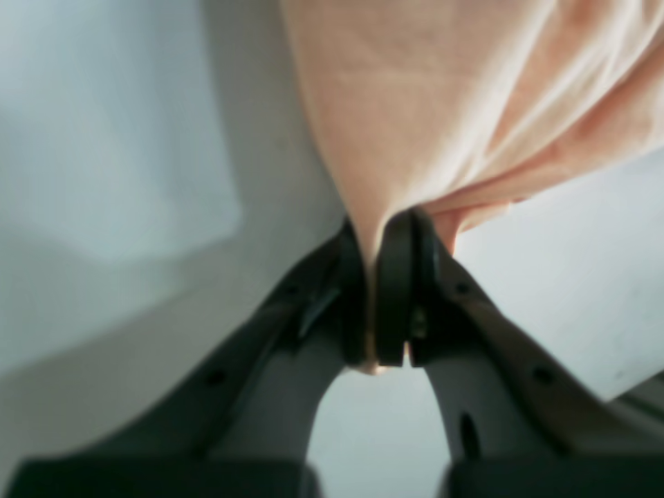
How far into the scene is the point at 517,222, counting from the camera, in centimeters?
14.0
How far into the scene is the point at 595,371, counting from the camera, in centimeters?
15.1
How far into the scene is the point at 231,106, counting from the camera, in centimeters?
10.9
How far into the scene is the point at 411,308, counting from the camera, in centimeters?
9.4
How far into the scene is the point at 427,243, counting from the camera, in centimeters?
9.5
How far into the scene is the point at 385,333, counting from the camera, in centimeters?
9.5
